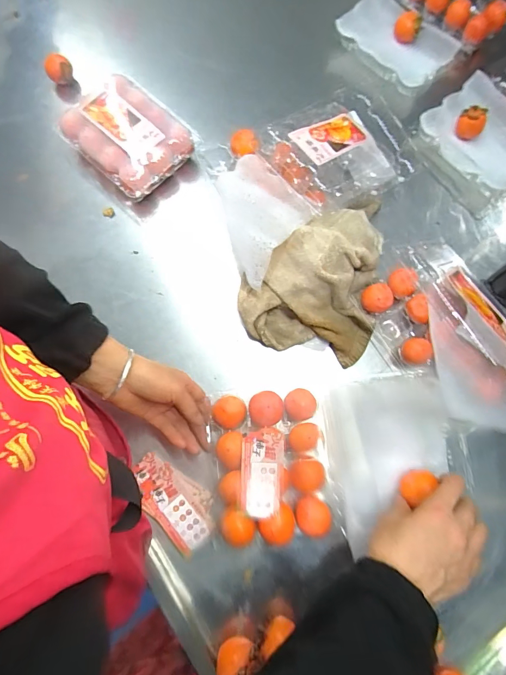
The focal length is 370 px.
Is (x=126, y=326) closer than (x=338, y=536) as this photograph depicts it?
No

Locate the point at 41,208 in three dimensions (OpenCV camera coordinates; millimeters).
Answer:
(-338, -207, 597)

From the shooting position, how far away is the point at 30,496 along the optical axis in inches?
7.91

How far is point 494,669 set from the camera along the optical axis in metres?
0.439

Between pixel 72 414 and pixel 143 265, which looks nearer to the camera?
pixel 72 414

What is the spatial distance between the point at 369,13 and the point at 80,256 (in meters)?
0.667

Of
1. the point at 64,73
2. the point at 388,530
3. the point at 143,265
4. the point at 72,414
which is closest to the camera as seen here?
the point at 72,414

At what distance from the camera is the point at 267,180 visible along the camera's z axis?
535 millimetres

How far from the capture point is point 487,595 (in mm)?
487

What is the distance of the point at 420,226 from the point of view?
0.610 meters

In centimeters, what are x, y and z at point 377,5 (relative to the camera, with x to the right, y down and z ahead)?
(22.4, -59.8, 67.3)

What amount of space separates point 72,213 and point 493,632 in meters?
0.821

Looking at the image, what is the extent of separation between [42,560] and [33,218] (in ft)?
1.826

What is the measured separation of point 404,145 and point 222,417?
51.2cm

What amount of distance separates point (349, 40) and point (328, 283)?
49.9cm

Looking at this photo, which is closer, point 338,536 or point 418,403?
point 338,536

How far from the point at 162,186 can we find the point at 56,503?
51.9cm

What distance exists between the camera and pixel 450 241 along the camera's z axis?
23.84 inches

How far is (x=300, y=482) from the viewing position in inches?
19.47

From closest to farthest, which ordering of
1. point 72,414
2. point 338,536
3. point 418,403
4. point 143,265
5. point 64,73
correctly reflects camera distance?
point 72,414 < point 338,536 < point 418,403 < point 143,265 < point 64,73

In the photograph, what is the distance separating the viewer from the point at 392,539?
0.364 meters

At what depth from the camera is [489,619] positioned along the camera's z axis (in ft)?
1.551

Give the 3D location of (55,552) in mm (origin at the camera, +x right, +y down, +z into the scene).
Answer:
(-103, 112, 194)
